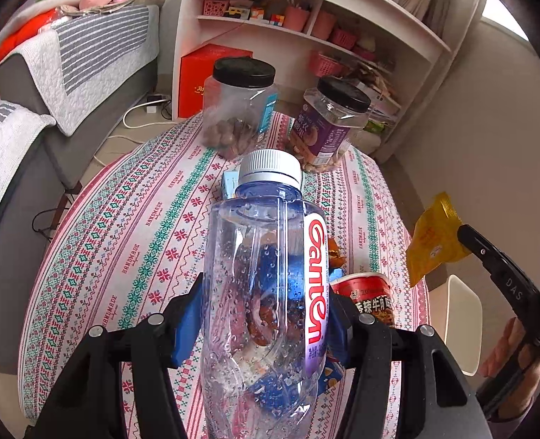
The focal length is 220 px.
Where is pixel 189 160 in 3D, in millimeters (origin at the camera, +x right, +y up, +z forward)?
(-137, 101, 344)

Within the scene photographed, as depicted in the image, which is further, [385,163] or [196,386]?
[385,163]

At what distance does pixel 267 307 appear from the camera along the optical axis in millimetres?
71

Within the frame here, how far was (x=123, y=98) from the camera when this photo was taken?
61.6 centimetres

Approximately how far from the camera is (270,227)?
77 millimetres

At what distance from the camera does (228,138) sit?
0.336 meters

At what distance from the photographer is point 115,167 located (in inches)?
11.64

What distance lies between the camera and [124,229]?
0.241 meters

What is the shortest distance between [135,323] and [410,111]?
1.135m

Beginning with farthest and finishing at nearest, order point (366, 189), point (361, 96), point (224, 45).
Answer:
1. point (224, 45)
2. point (366, 189)
3. point (361, 96)

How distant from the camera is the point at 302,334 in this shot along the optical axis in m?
0.070

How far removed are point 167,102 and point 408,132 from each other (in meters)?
1.146

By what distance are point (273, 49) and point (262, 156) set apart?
1164 millimetres

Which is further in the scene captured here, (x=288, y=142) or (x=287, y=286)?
(x=288, y=142)

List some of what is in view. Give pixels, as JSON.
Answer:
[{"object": "water bottle", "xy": [266, 283]}]

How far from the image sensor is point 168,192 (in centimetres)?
29.3

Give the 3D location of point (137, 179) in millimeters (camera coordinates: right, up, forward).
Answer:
(-208, 65, 292)

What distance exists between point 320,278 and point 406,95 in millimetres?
1086
